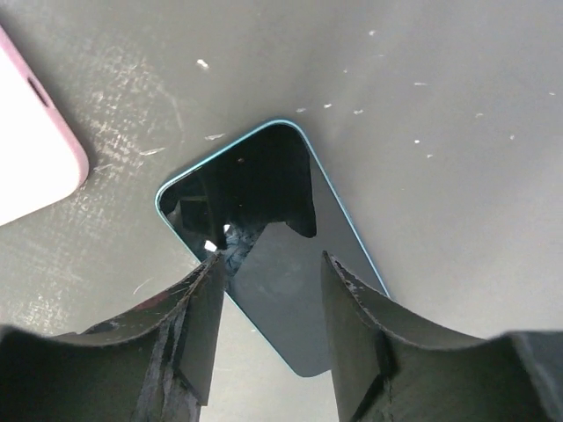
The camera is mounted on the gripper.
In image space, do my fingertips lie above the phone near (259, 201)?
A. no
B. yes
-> A
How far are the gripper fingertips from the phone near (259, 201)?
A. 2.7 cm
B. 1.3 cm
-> A
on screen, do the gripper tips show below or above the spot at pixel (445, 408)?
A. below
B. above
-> B
